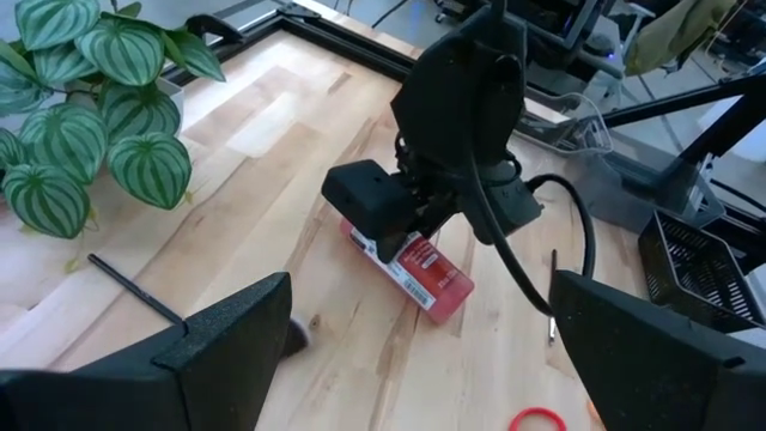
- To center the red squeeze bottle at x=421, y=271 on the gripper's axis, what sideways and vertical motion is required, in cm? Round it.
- Right: 2 cm, down: 10 cm.
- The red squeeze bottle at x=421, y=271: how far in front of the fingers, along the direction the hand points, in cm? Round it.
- 21 cm.
